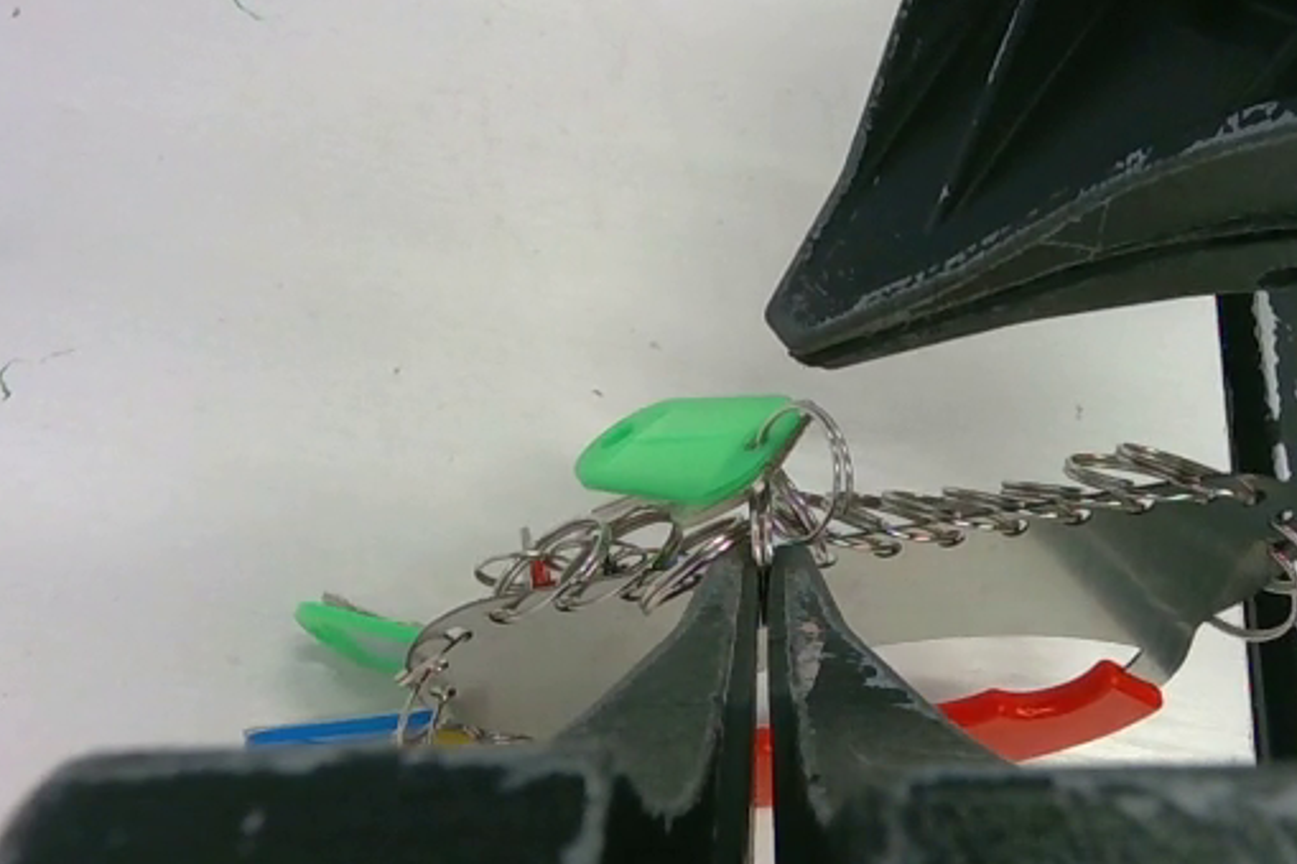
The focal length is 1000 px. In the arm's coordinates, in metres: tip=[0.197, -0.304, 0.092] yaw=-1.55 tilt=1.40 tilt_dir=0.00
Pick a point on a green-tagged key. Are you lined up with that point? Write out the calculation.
Green-tagged key: at (686, 447)
Where the gripper would land if lowered vertically: (726, 706)
Error right in the picture ≈ -0.013 m
Error up in the picture ≈ 0.015 m
Picture right, in the arm's axes = (cos(yaw), sin(yaw)) = (cos(-1.55), sin(-1.55)) = (0.021, -1.000)
Picture up, in the arm's axes = (-sin(yaw), cos(yaw)) = (1.000, 0.021)
Move = error right · picture right + error up · picture up = -0.013 · (0.021, -1.000) + 0.015 · (1.000, 0.021) = (0.015, 0.013) m
Goal = tip + move = (0.197, -0.304) + (0.015, 0.013) = (0.212, -0.291) m
Distance to move = √(0.015² + 0.013²) = 0.01985 m
Lined up (within 0.02 m)? 0.01985 < 0.02, so yes
